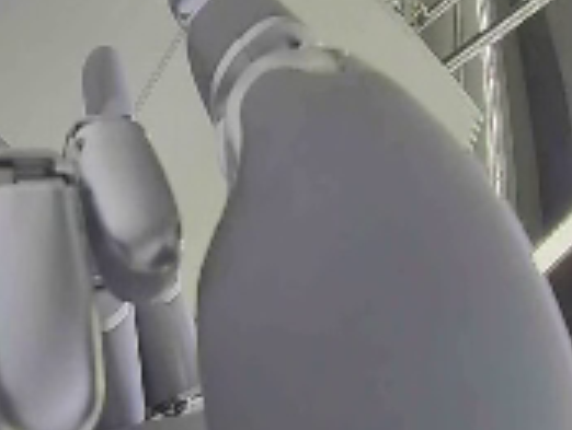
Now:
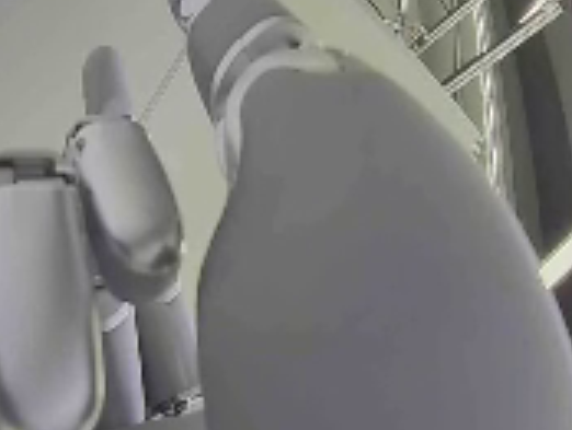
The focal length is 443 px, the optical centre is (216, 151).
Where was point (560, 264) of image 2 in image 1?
[559, 243]
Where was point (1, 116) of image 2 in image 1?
[0, 97]
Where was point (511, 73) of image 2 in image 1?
[512, 49]
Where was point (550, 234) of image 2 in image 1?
[550, 213]
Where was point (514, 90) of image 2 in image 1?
[515, 65]
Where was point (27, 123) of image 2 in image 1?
[26, 103]
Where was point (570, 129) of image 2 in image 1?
[570, 108]
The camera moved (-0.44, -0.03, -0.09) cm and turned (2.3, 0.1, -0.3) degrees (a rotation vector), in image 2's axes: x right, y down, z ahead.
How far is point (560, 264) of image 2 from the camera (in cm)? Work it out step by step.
Same point in image 1: (559, 243)
Lens distortion: too large to triangulate
Estimated depth: about 126.3 cm
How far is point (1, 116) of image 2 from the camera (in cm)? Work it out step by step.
Same point in image 1: (0, 97)
Lens distortion: too large to triangulate
Estimated depth: about 107.0 cm
